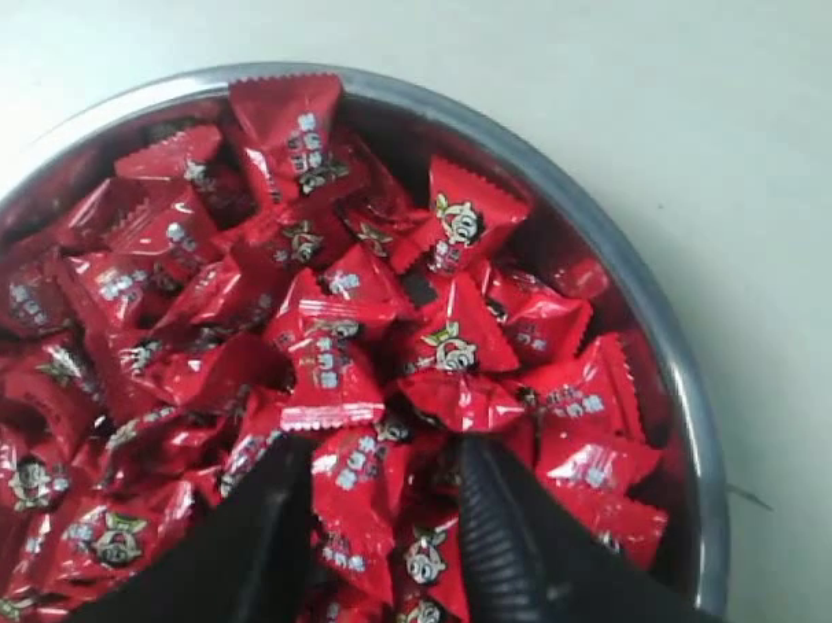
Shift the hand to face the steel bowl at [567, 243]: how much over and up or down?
Right 4.9 centimeters and up 2.3 centimeters.
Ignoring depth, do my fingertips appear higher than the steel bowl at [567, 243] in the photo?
No.
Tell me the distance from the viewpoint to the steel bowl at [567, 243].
Approximately 18.1 centimeters.
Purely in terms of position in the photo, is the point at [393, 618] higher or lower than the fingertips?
Lower.
